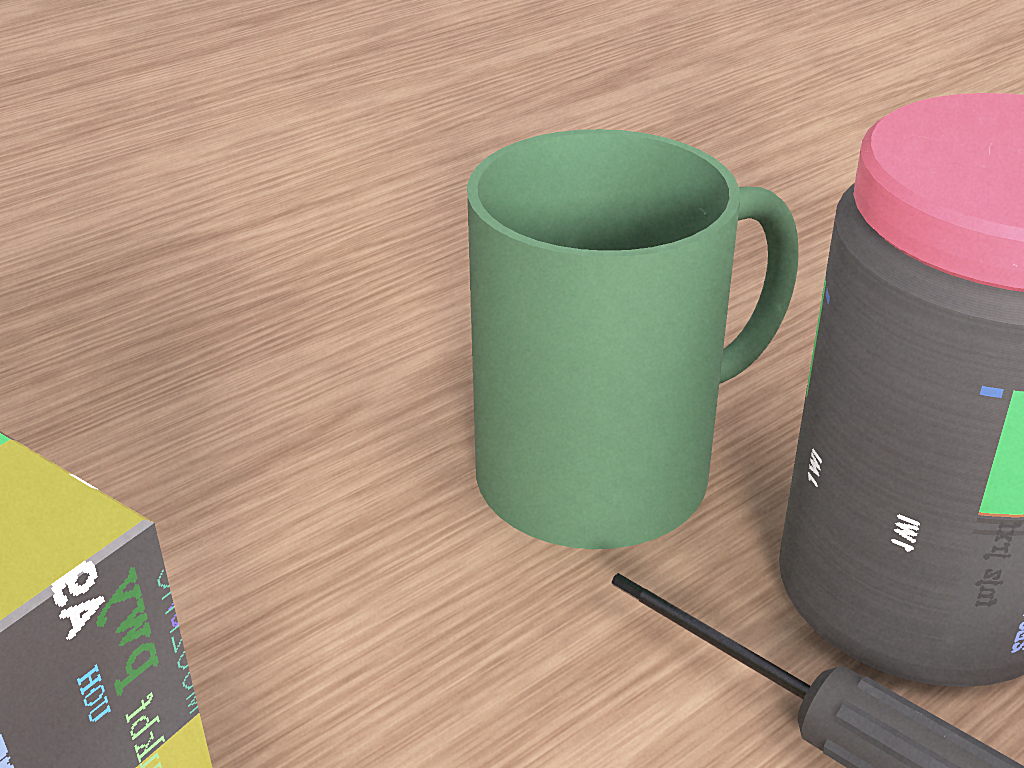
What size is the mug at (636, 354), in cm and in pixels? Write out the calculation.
Actual size ≈ 12.6 cm
Edges: (630, 131), (642, 542)
Size in the image = sqrt((642 - 630)^2 + (542 - 131)^2) = 411 px
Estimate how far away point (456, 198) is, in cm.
57.1
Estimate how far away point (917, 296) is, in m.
0.277
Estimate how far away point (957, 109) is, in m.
0.308
